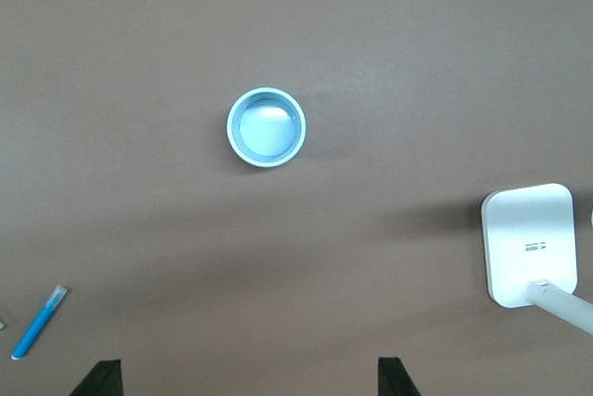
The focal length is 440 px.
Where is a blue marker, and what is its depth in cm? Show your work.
Position in the image: (38, 323)
Edges: (14, 359), (63, 287)
Span in pixels = sqrt((63 - 14)^2 + (359 - 287)^2) = 87 px
Actual span: about 13.2 cm
Depth = focal length * actual span / span in pixels = 440 * 13.2 / 87 = 66.8 cm
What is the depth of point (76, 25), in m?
0.57
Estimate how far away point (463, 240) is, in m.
0.61
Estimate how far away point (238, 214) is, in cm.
60.9
